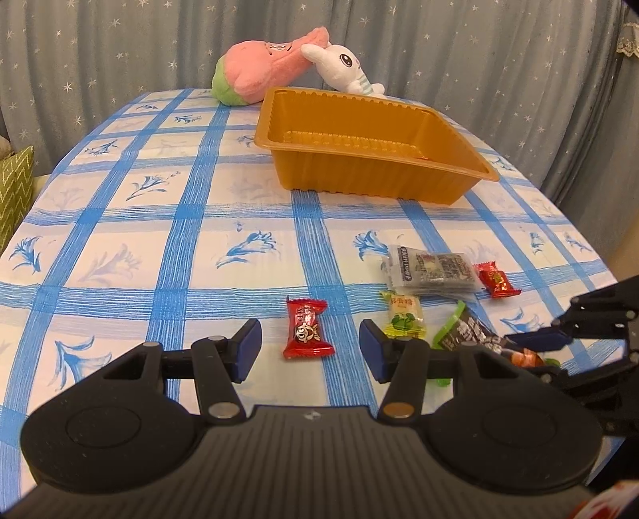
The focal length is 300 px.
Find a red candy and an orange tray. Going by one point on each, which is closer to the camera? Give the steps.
Red candy: at (304, 339), depth ≈ 17.3 cm
Orange tray: at (340, 130), depth ≈ 42.5 cm
Compare the depths: 17.3 < 42.5
Closer to the camera: red candy
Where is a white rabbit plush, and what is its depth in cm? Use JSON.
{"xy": [338, 65], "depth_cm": 45.1}
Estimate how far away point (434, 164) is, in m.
0.270
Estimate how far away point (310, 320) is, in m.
0.177
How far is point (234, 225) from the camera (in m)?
0.261
